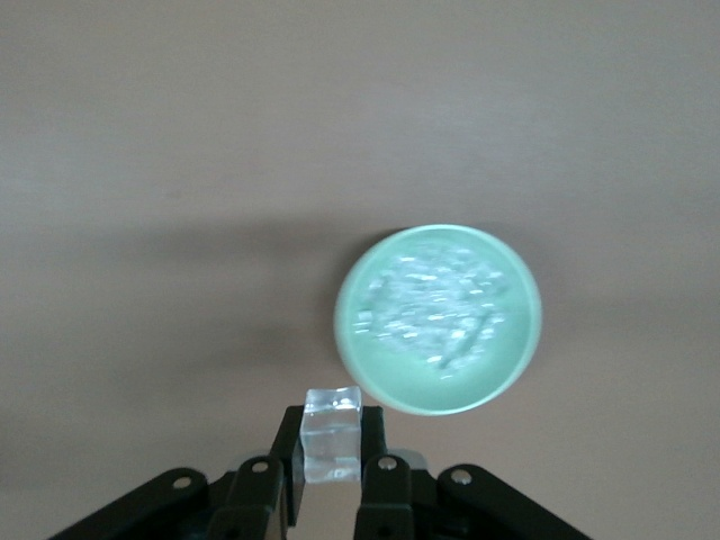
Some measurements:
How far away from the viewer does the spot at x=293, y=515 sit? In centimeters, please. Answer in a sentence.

The spot at x=293, y=515 appears at a camera distance of 12.9 centimeters.

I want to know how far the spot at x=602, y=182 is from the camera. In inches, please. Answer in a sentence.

The spot at x=602, y=182 is at a depth of 12.8 inches.

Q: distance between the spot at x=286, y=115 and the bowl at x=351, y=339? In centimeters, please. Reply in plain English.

Straight-line distance, the spot at x=286, y=115 to the bowl at x=351, y=339: 17.0 centimeters.

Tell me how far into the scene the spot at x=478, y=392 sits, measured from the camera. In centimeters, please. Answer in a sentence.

The spot at x=478, y=392 appears at a camera distance of 30.9 centimeters.

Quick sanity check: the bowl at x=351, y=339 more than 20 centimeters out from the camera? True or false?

true

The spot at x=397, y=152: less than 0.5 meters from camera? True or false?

true

